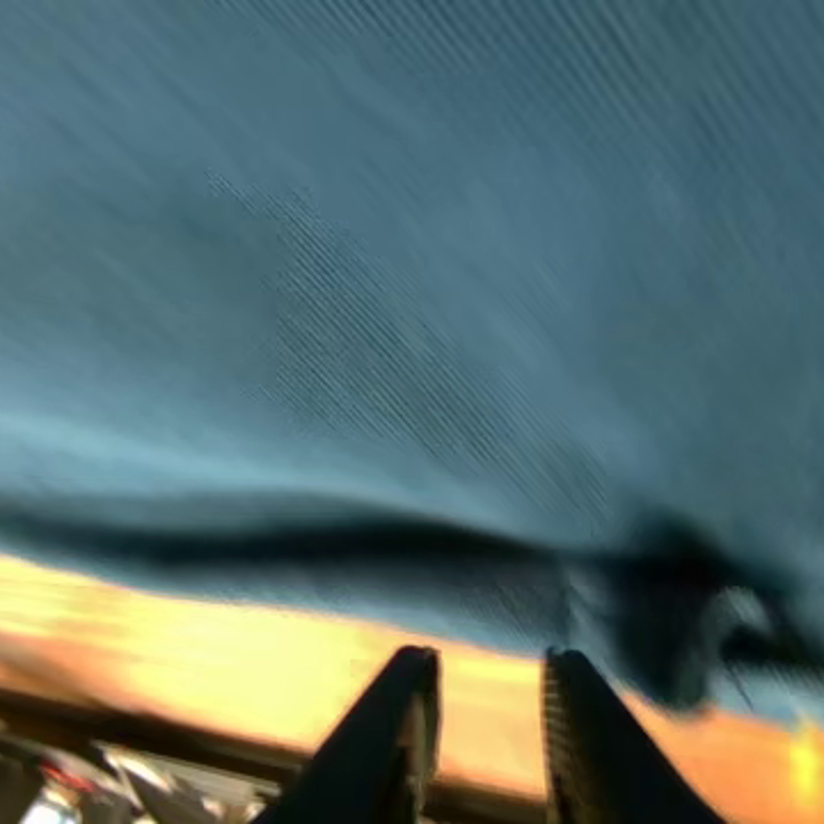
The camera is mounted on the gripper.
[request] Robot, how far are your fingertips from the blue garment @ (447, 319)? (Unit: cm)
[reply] 5.0
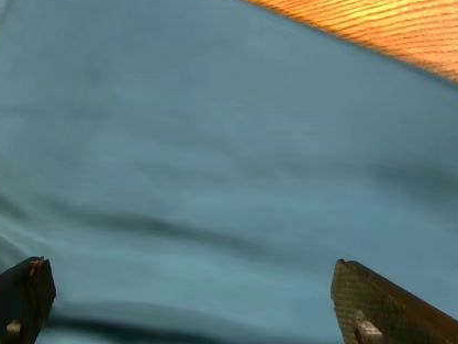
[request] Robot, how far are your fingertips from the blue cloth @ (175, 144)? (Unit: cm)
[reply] 15.3
